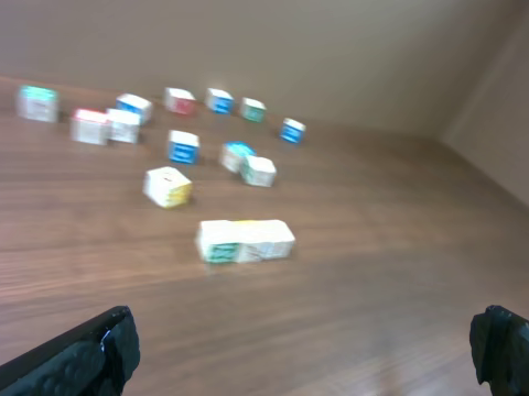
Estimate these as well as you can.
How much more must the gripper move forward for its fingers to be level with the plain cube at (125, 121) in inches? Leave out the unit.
14.5
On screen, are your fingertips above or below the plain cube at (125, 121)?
below
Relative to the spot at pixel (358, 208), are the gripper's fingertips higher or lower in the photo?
lower
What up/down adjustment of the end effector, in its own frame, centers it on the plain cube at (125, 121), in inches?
down by 1.4
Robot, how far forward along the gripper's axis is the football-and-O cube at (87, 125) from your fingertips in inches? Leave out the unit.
13.4
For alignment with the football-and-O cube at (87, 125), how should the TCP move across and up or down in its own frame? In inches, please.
left by 10.3, down by 1.3
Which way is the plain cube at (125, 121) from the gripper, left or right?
left
